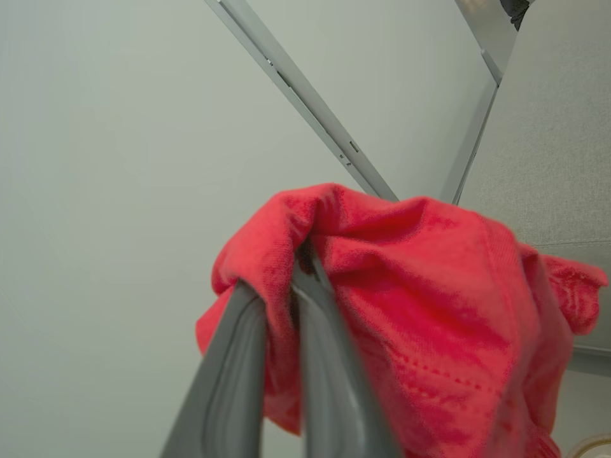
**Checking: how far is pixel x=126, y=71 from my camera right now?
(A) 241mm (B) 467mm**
(B)

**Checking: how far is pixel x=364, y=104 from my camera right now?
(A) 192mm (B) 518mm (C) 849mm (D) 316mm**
(C)

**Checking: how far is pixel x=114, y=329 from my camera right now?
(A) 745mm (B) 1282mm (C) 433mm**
(C)

